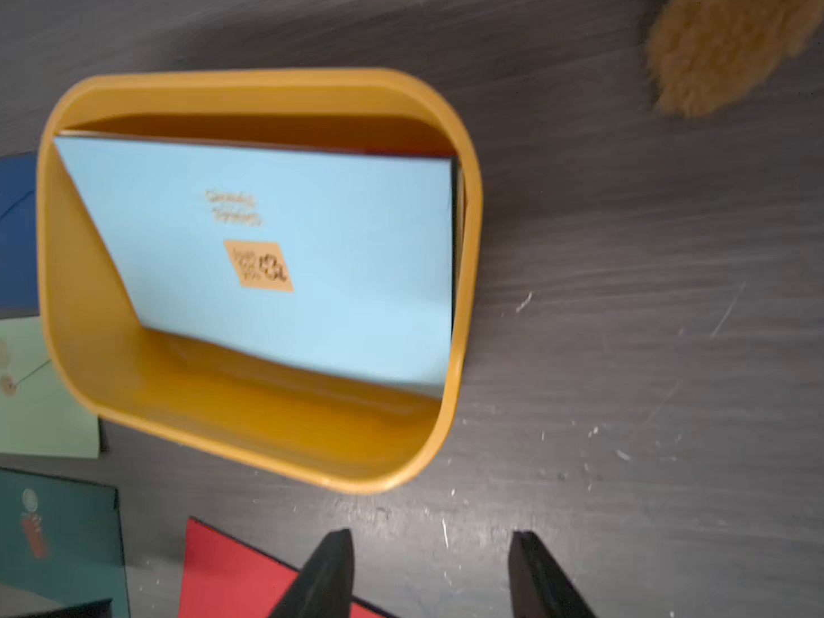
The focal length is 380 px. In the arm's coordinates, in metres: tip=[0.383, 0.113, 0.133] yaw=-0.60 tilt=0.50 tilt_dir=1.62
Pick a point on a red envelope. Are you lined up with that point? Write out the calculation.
Red envelope: at (237, 582)
Spot straight below the gripper: (512, 415)
Gap right in the image: about -0.202 m
Gap up in the image: about -0.139 m
Image right, in the arm's axes = (cos(yaw), sin(yaw)) = (cos(-0.60), sin(-0.60)) = (0.825, -0.565)
Image up, in the arm's axes = (-sin(yaw), cos(yaw)) = (0.565, 0.825)
Move = gap right * image right + gap up * image up = -0.202 * (0.825, -0.565) + (-0.139) * (0.565, 0.825) = (-0.245, -0.001) m
Target = tip + move = (0.383, 0.113) + (-0.245, -0.001) = (0.138, 0.112) m
Length of the move = sqrt((-0.245)^2 + (-0.001)^2) = 0.245 m
Lined up (within 0.02 m)? 0.245 >= 0.02, so no
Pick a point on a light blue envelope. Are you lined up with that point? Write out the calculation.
Light blue envelope: at (279, 254)
Spot straight below the gripper: (512, 415)
Gap right in the image: about -0.112 m
Gap up in the image: about 0.080 m
Image right, in the arm's axes = (cos(yaw), sin(yaw)) = (cos(-0.60), sin(-0.60)) = (0.825, -0.565)
Image up, in the arm's axes = (-sin(yaw), cos(yaw)) = (0.565, 0.825)
Move = gap right * image right + gap up * image up = -0.112 * (0.825, -0.565) + 0.080 * (0.565, 0.825) = (-0.047, 0.129) m
Target = tip + move = (0.383, 0.113) + (-0.047, 0.129) = (0.336, 0.242) m
Length of the move = sqrt((-0.047)^2 + 0.129^2) = 0.137 m
Lined up (within 0.02 m)? 0.137 >= 0.02, so no
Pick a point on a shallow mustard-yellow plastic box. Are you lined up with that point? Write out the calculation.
Shallow mustard-yellow plastic box: at (263, 404)
Spot straight below the gripper: (512, 415)
Gap right in the image: about -0.142 m
Gap up in the image: about 0.001 m
Image right, in the arm's axes = (cos(yaw), sin(yaw)) = (cos(-0.60), sin(-0.60)) = (0.825, -0.565)
Image up, in the arm's axes = (-sin(yaw), cos(yaw)) = (0.565, 0.825)
Move = gap right * image right + gap up * image up = -0.142 * (0.825, -0.565) + 0.001 * (0.565, 0.825) = (-0.117, 0.081) m
Target = tip + move = (0.383, 0.113) + (-0.117, 0.081) = (0.266, 0.194) m
Length of the move = sqrt((-0.117)^2 + 0.081^2) = 0.142 m
Lined up (within 0.02 m)? 0.142 >= 0.02, so no
